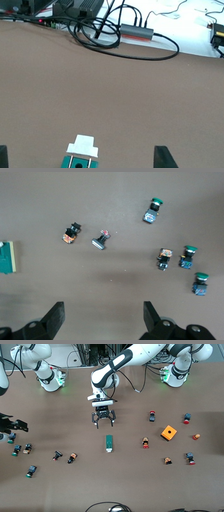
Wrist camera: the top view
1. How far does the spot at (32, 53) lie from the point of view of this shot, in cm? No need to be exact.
approximately 56 cm
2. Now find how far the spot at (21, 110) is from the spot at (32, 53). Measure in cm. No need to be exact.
approximately 19 cm
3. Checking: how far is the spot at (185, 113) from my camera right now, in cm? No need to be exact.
approximately 47 cm
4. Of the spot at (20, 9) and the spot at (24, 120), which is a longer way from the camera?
the spot at (20, 9)
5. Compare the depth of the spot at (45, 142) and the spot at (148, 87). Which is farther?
the spot at (148, 87)
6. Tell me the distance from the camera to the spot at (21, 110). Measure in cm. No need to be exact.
approximately 42 cm
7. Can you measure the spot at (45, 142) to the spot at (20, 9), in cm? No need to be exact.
approximately 50 cm
